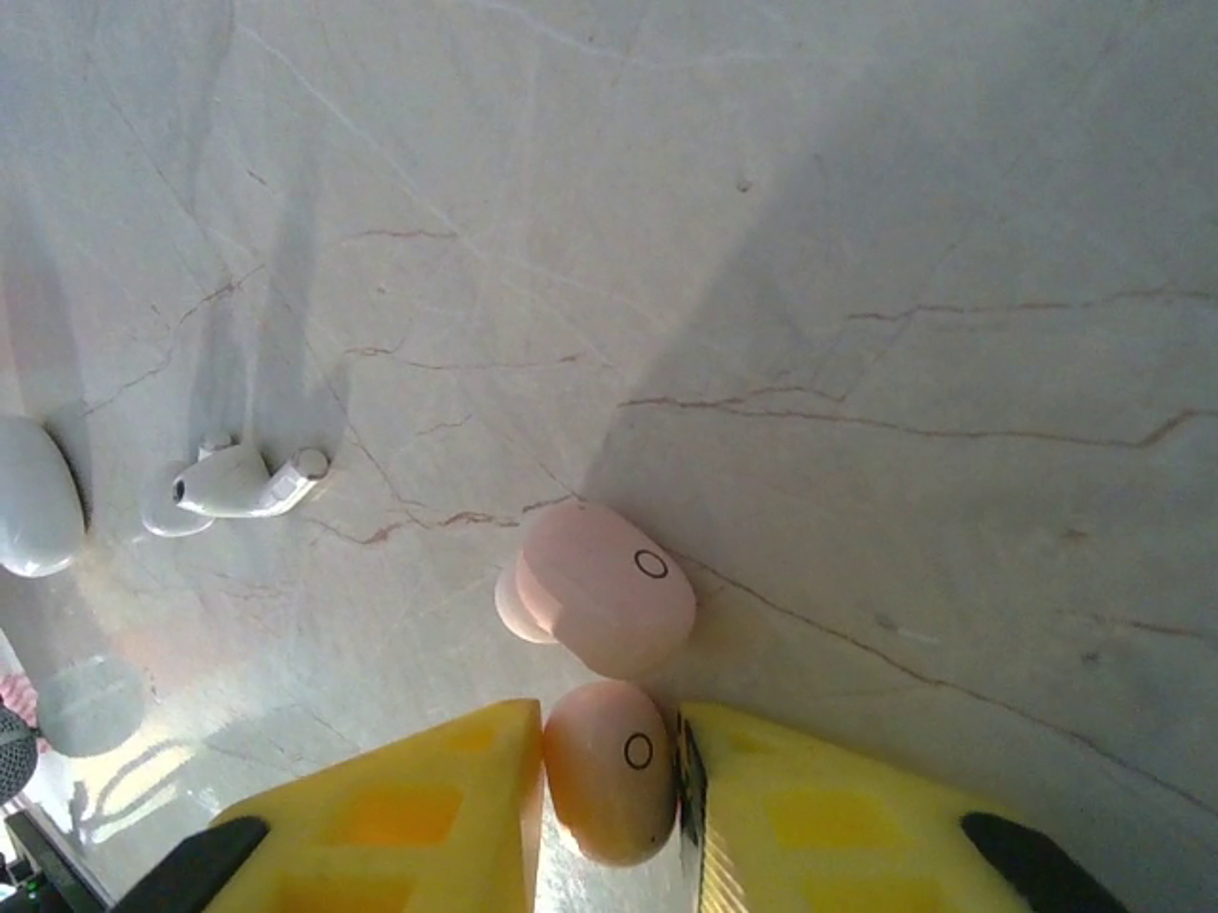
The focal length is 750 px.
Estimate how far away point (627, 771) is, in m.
0.086
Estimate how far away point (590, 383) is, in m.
0.088
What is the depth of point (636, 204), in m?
0.078
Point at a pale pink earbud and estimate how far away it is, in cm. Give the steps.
Position in the image: (590, 584)
Edge pixels: (521, 551), (688, 635)
Size in the image = sqrt((688 - 521)^2 + (635 - 551)^2) = 187 px
Physical size: about 2.1 cm
Depth = focal length * physical size / size in the image = 750 * 2.1 / 187 = 8.4 cm
